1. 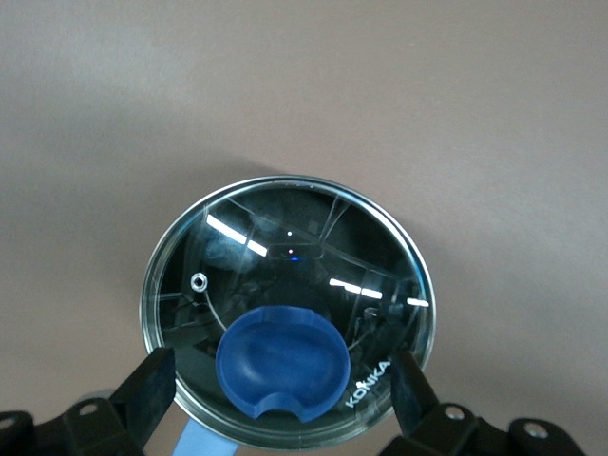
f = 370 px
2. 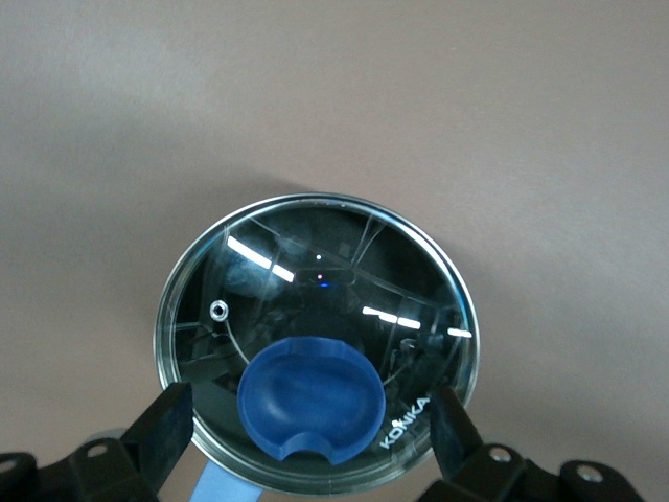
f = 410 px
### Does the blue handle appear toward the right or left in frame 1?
Left.

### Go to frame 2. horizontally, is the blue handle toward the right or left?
Left.

